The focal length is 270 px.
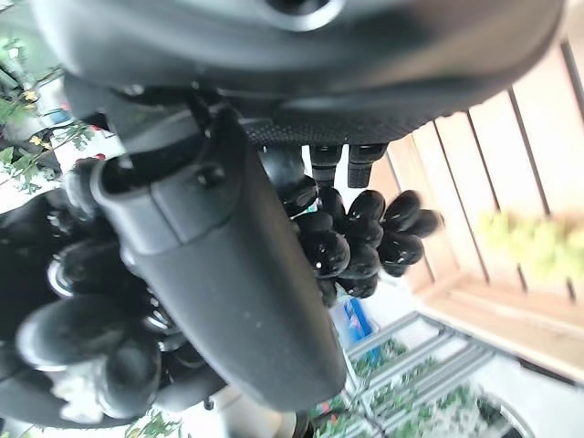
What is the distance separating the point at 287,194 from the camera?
14.0 centimetres

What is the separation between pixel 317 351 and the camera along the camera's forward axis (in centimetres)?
9.2

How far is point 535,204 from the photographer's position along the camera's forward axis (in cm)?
39.7

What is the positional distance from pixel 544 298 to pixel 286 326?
0.54 m

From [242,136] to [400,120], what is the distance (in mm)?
39

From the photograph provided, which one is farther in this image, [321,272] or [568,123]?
[568,123]

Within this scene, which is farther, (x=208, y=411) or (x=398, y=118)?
(x=208, y=411)

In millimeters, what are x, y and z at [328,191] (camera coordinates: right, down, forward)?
(23, -22, 165)

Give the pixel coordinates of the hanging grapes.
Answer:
(357, 238)

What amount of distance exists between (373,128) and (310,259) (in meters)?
0.07

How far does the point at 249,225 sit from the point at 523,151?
0.48 meters

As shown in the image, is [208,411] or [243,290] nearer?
[243,290]

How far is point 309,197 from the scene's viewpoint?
5.70 inches

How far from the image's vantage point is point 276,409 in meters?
0.10

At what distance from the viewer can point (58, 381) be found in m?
0.11

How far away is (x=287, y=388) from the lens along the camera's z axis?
9.2cm

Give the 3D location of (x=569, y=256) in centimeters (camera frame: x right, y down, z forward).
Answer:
(34.9, 3.6, 33.6)

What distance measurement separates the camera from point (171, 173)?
2.26 inches
